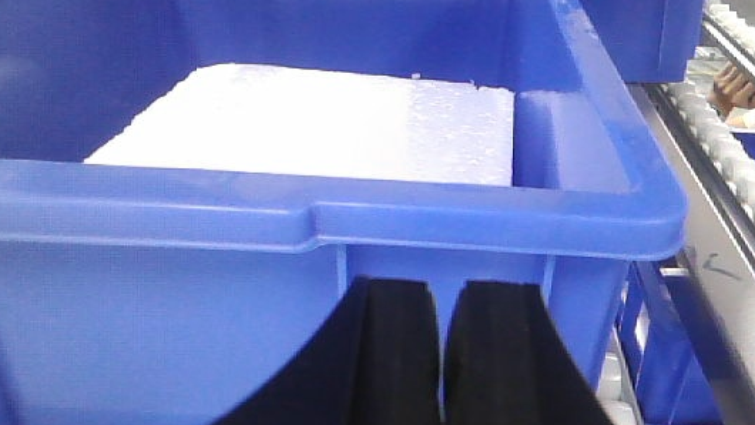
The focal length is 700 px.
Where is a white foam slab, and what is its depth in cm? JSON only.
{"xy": [312, 127], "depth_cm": 45.6}
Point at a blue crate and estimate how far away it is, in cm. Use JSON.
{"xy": [342, 218], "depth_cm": 20.4}
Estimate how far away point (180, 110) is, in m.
0.47
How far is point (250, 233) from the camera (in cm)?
20.1
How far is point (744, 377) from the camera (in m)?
0.35
